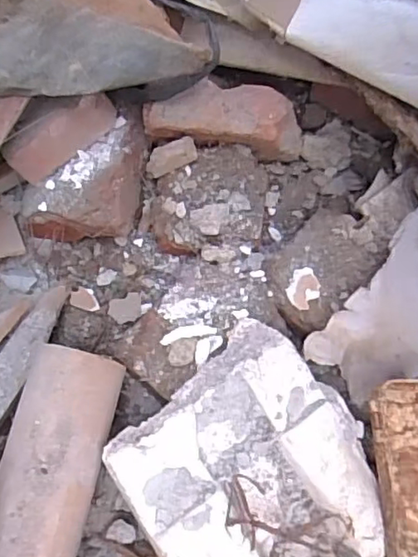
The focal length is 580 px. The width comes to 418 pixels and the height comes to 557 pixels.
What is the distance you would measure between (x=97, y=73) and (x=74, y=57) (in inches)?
0.83

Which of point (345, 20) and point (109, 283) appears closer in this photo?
point (345, 20)

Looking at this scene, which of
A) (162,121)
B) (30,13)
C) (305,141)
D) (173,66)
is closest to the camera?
(30,13)

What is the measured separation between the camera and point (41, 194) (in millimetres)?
490

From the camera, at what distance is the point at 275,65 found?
0.539 metres

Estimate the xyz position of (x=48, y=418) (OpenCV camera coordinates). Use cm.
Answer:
(-11.2, 9.5, 40.2)

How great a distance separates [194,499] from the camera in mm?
392

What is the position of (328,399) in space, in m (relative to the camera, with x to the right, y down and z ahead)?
(0.083, 0.083, 0.441)

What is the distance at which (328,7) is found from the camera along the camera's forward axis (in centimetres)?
45.8

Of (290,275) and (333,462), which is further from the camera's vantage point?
(290,275)

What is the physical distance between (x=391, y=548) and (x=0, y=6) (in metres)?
0.453

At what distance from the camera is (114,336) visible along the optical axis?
0.503 m

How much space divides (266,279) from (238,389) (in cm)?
11.0

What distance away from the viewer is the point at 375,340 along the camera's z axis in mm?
482

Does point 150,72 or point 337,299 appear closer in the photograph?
point 150,72

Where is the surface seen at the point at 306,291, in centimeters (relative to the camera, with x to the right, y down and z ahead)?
(7.5, 0.7, 48.0)

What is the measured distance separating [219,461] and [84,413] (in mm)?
98

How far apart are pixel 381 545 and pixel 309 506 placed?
0.050 metres

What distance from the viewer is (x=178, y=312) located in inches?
18.44

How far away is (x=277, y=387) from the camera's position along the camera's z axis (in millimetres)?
424

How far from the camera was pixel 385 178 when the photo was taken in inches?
20.53

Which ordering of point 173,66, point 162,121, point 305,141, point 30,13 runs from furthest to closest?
point 305,141, point 162,121, point 173,66, point 30,13

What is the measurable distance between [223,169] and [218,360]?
165 millimetres
